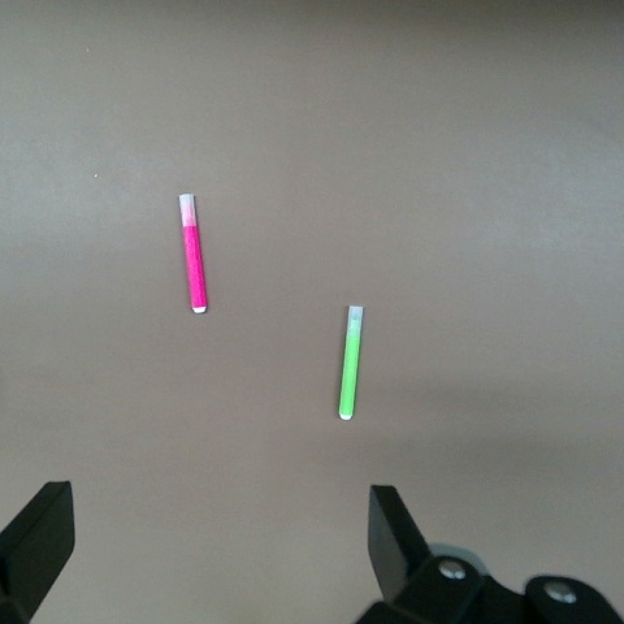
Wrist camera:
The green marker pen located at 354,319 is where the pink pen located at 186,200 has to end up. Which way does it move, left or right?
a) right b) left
a
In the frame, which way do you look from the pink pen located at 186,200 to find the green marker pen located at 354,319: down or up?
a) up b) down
b
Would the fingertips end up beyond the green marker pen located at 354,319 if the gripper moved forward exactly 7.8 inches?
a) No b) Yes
a
